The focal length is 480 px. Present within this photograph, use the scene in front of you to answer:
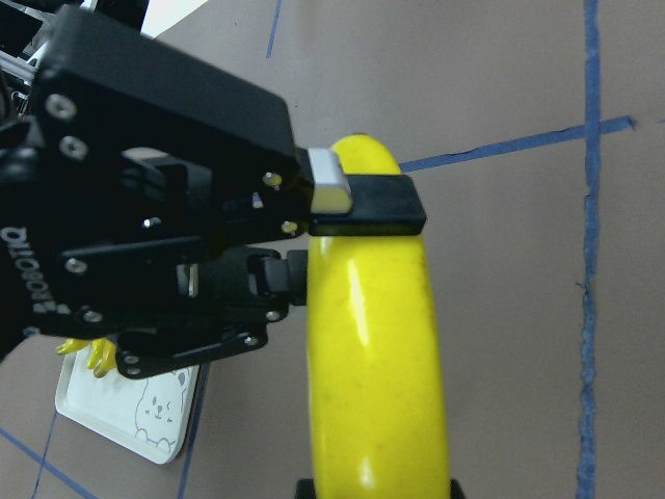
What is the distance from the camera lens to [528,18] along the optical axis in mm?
386

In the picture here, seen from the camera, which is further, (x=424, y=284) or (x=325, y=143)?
(x=325, y=143)

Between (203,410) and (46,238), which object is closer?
(46,238)

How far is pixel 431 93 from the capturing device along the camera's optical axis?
434 mm

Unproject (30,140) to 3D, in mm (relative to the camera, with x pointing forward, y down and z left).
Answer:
(118, -26, 75)

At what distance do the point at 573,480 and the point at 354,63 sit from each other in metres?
0.426

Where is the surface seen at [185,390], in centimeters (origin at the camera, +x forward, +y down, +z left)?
(55.5, 16.5, 17.1)

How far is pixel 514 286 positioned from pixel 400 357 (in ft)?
0.752

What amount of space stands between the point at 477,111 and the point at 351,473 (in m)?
0.339

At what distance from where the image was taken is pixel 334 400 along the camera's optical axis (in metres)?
0.132

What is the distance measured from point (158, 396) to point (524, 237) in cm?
47.2

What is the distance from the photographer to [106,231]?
0.460 feet

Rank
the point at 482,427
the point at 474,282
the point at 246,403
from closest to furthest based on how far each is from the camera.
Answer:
the point at 482,427 < the point at 474,282 < the point at 246,403

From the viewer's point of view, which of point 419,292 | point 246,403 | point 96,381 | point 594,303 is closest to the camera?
point 419,292

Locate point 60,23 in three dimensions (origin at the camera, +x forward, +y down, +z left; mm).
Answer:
(111, -52, 63)

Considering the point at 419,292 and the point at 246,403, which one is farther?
the point at 246,403

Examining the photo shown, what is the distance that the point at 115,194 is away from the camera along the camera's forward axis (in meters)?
0.132

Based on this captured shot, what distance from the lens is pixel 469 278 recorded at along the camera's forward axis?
359 millimetres

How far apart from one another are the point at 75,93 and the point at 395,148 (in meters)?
0.363

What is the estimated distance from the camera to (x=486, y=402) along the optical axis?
1.068 feet

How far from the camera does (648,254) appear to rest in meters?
0.286

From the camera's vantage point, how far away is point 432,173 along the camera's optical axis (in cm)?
40.8

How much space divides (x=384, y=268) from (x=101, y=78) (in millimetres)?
90
